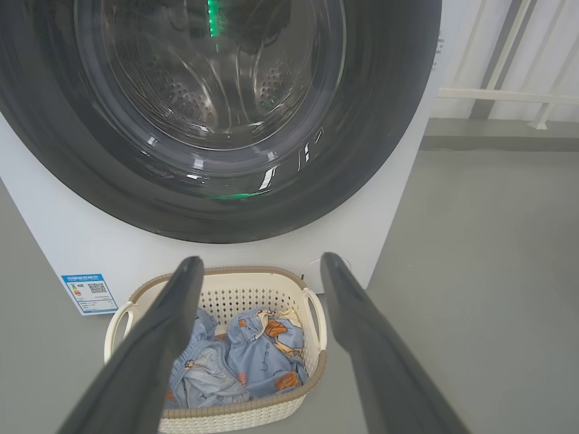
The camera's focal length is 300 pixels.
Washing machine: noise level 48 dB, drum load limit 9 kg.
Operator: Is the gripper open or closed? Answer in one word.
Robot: Open
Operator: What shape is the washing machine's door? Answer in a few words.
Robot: Round
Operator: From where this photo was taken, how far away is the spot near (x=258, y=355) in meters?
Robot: 0.469
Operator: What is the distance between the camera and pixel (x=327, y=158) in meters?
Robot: 0.401
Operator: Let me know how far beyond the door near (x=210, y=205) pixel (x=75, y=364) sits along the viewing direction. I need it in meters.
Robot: 0.080
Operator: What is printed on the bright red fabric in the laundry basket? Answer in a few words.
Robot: The fabric is blue, not red.
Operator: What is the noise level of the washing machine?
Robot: The washing machine's noise level is 48 dB.
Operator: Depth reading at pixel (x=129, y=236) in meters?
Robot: 0.441
